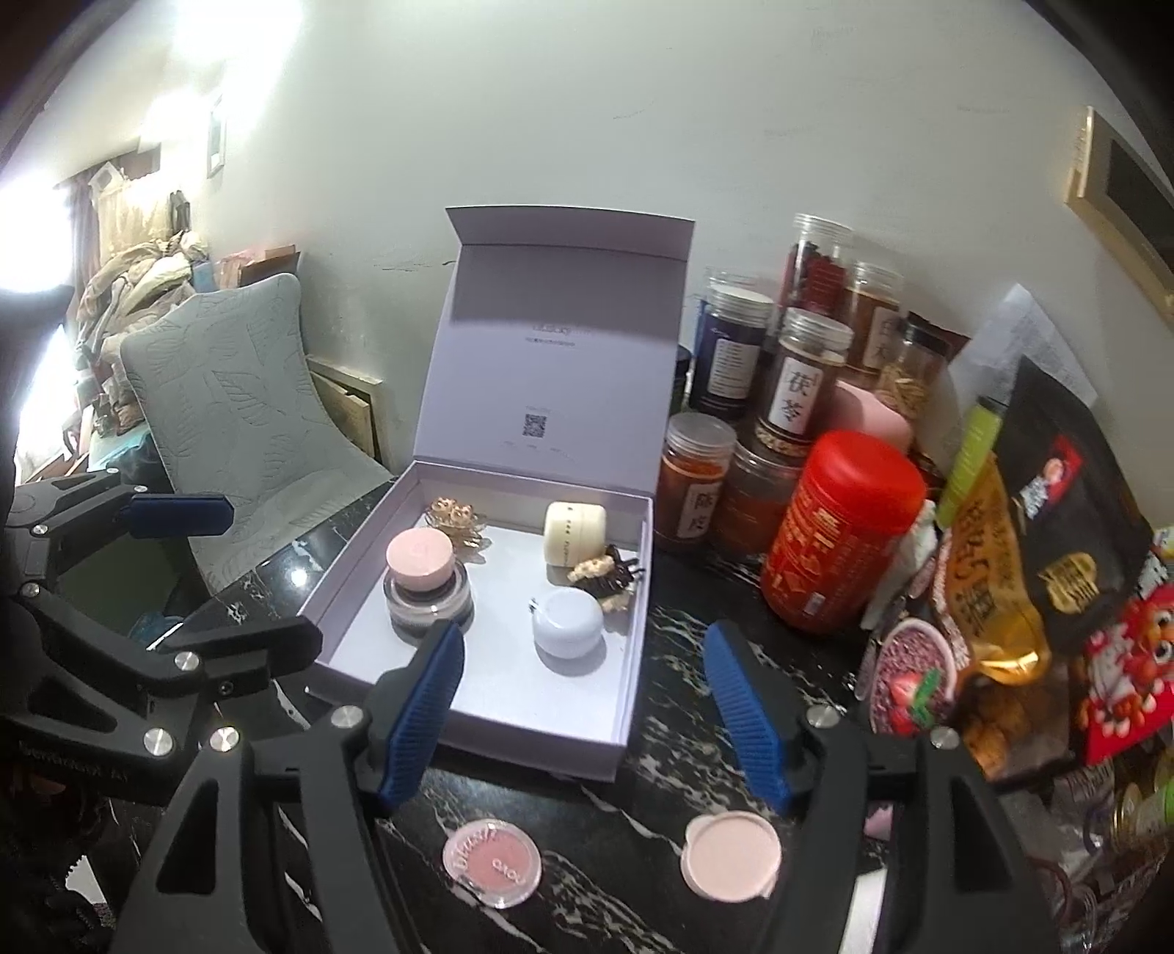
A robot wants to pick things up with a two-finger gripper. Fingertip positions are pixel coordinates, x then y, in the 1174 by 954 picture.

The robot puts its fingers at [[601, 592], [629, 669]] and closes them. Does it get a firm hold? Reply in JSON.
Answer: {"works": false, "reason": "slips"}

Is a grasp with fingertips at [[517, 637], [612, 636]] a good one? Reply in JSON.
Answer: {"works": true}

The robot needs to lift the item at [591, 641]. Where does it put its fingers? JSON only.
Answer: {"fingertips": [[514, 632], [613, 641]]}

